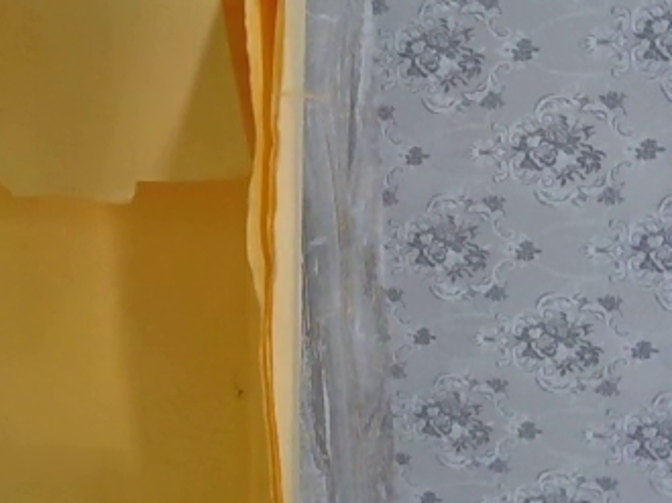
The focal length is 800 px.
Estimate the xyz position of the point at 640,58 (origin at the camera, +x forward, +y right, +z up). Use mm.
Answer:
(437, 162, 104)

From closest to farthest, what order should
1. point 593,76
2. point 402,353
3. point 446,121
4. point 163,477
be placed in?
point 163,477 → point 593,76 → point 446,121 → point 402,353

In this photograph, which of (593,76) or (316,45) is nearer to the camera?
(316,45)

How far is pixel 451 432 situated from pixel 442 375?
0.04 m

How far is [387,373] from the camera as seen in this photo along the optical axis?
0.49m

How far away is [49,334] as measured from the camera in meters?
0.12

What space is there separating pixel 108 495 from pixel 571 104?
0.39 meters

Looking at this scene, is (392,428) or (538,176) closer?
(538,176)

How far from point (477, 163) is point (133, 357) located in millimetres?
381

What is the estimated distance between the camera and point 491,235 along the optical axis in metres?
0.49

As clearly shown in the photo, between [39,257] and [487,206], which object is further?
[487,206]

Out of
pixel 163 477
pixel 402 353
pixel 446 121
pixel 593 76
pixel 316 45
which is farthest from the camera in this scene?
pixel 402 353

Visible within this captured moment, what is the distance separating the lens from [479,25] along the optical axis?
1.506 ft

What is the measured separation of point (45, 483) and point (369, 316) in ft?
1.11

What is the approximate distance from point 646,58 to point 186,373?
0.39m

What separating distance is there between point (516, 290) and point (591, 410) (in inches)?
3.39

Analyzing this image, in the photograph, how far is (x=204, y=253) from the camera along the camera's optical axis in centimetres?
11.9

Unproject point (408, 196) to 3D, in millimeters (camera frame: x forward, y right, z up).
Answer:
(497, 44, 34)

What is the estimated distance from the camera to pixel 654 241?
1.502 ft

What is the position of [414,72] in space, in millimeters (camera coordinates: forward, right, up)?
(477, 46, 106)

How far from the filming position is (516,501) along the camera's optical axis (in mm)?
523

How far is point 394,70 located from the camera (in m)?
0.48

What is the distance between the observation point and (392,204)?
0.50 m
